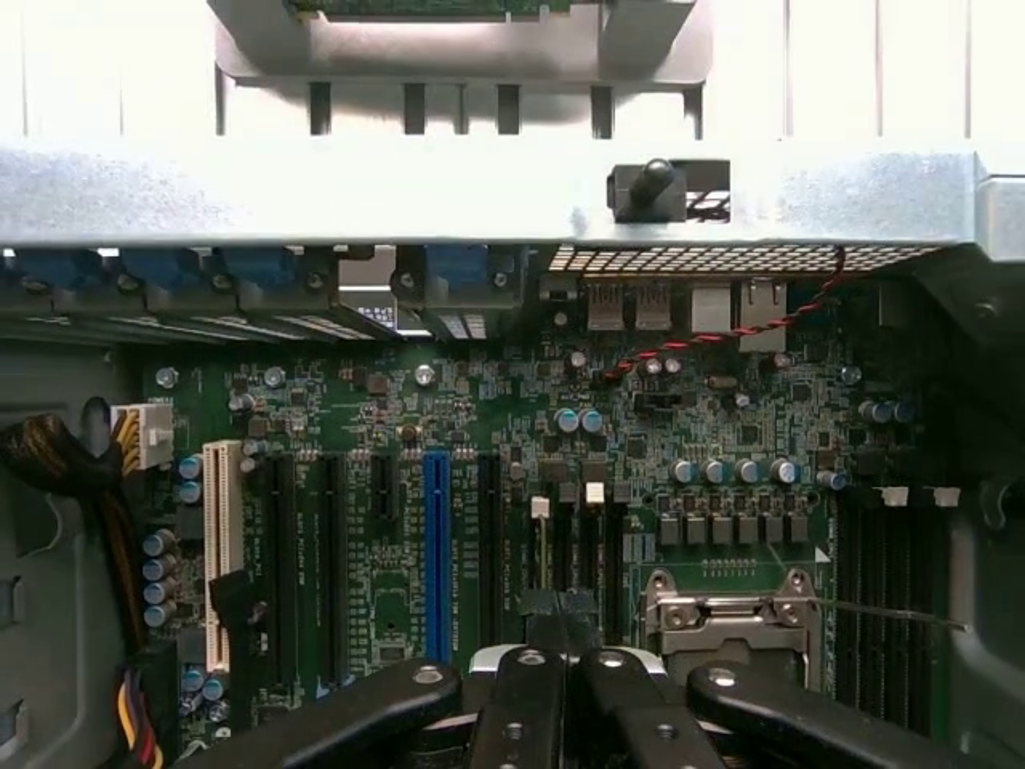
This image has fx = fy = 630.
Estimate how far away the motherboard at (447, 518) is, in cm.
24.0
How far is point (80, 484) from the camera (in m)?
0.188
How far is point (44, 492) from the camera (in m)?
0.198
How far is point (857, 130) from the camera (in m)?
0.266
